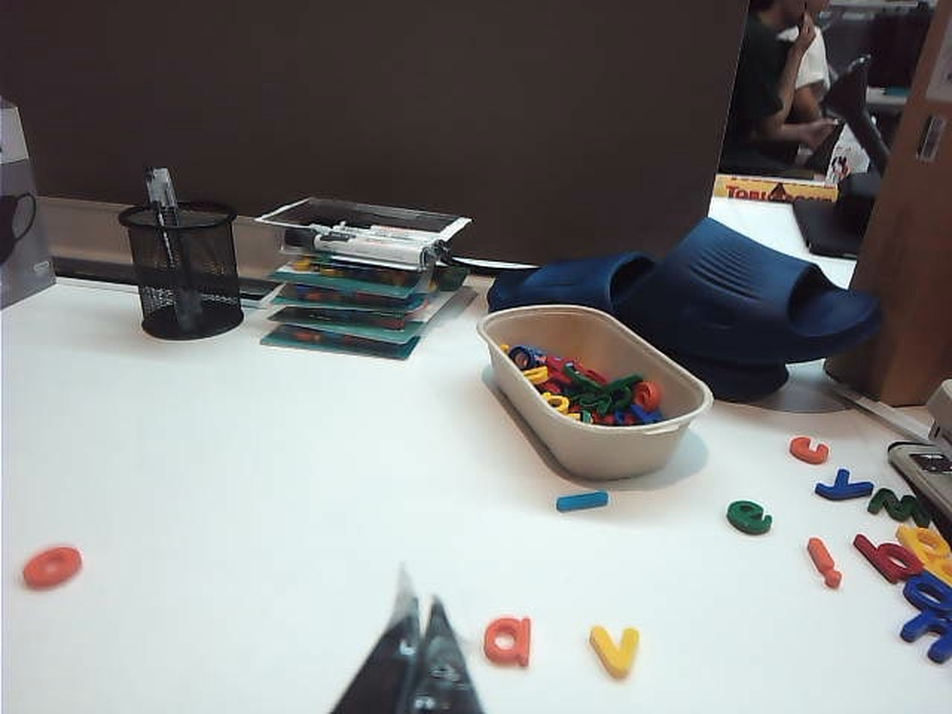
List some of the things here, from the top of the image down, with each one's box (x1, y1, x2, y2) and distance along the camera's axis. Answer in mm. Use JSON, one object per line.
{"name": "black mesh pen holder", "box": [119, 202, 244, 339], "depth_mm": 561}
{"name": "blue slide sandal", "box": [613, 219, 881, 364], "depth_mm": 496}
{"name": "blue slide sandal", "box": [488, 253, 654, 314], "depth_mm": 561}
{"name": "beige plastic container", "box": [477, 305, 713, 479], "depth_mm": 536}
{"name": "blue slide sandal", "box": [668, 353, 788, 402], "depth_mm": 514}
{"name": "blue plastic stick", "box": [815, 469, 875, 500], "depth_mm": 417}
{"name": "blue plastic stick", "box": [556, 491, 608, 512], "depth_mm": 397}
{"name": "red exclamation mark", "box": [808, 537, 842, 588], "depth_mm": 360}
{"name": "yellow letter v", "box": [589, 625, 640, 678], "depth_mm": 296}

